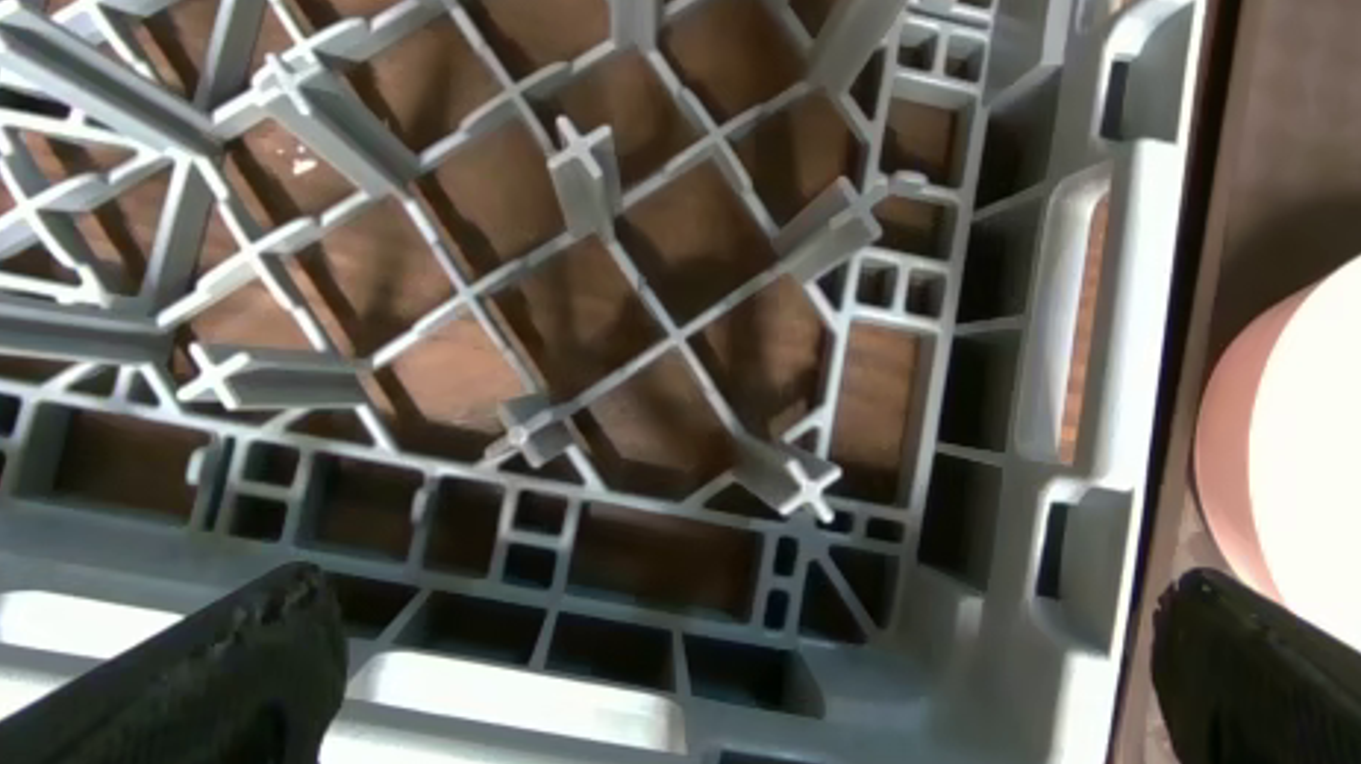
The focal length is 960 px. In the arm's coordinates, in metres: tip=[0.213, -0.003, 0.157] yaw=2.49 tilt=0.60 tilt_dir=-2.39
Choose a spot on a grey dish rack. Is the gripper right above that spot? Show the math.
Grey dish rack: pixel (892, 680)
Going straight down, the gripper lands at: (663, 494)
Error right in the picture ≈ 0.054 m
Error up in the picture ≈ -0.041 m
Picture right, in the arm's axes = (cos(yaw), sin(yaw)) = (cos(2.49), sin(2.49)) = (-0.795, 0.606)
Picture up, in the arm's axes = (-sin(yaw), cos(yaw)) = (-0.606, -0.795)
Move = error right · picture right + error up · picture up = 0.054 · (-0.795, 0.606) + (-0.041) · (-0.606, -0.795) = (-0.018, 0.065) m
New position = tip + move = (0.213, -0.003) + (-0.018, 0.065) = (0.195, 0.062) m
Length of the move = √((-0.018)² + 0.065²) = 0.067 m
Lined up (within 0.02 m)? 0.067 ≥ 0.02, so no
